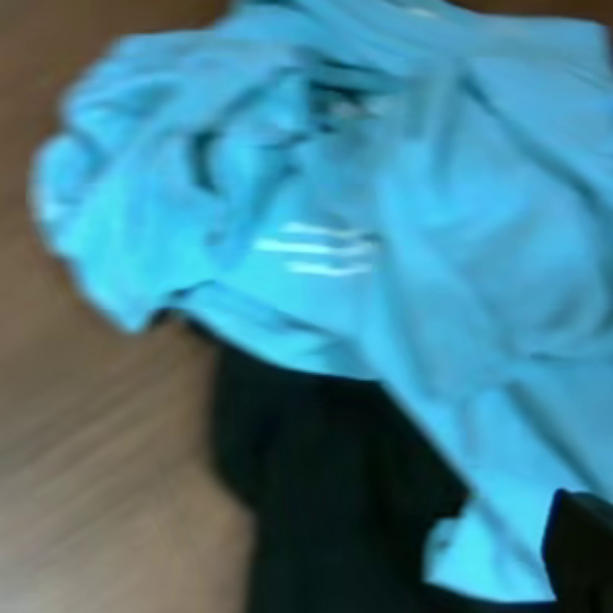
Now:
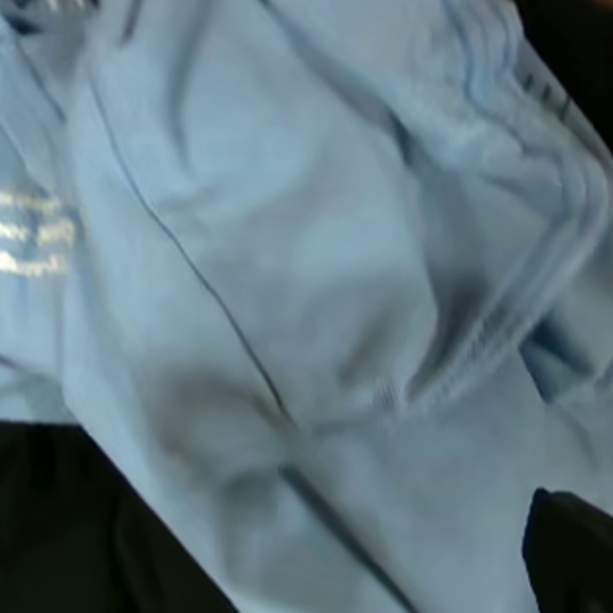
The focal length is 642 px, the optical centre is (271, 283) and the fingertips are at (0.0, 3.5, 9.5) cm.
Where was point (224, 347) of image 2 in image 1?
[467, 312]
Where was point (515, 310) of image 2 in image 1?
out of view
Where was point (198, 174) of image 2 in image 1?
[454, 212]
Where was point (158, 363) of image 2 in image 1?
[428, 321]
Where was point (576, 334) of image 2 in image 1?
out of view
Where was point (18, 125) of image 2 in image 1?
[326, 187]
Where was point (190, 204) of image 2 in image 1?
[450, 230]
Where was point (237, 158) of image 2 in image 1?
[477, 203]
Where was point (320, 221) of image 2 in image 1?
[529, 240]
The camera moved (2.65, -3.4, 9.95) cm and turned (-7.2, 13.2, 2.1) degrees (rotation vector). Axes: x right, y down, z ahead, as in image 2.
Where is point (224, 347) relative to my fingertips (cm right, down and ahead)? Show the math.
In image 1: (467, 312)
Lens distortion: small
With the camera's turn undone = (467, 312) rotated by (7.2, -13.2, -2.1) degrees = (313, 227)
Disparity in y = 227 - 347 = -120 px
Pixels from centre = 227 - 283 = -56 px
Depth = (focal length * move down - pixels from centre * move ahead) / disparity = (642 * (-3.4) - (-56) * 9.95) / (-120) = (-2182.8 - (-557.2)) / (-120) = -1625.6 / (-120) = 13.5 cm
Right of the camera = (x - centre x) * depth / focal length = (224 - 271) * 13.5 / 642 = -1.0 cm
Down from the camera = (y - centre y) * depth / focal length = (347 - 283) * 13.5 / 642 = 1.3 cm
Offset = (right, down, depth) - fingertips = (-1.0, 1.3, 13.5) - (0.0, 3.5, 9.5) = (-1.0, -2.2, 4.0) cm
If I closed now, would that point be between the fingertips? no
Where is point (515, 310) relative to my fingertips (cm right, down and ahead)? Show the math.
In image 1: out of view, so can't triangulate
Depth by eye ~ 13.8 cm
Right of the camera = (x - centre x) * depth / focal length = (515 - 271) * 13.8 / 642 = 5.2 cm
Down from the camera = (y - centre y) * depth / focal length = (310 - 283) * 13.8 / 642 = 0.6 cm
Offset = (right, down, depth) - fingertips = (5.2, 0.6, 13.8) - (0.0, 3.5, 9.5) = (5.2, -2.9, 4.3) cm
If I closed now, would that point be between the fingertips? no
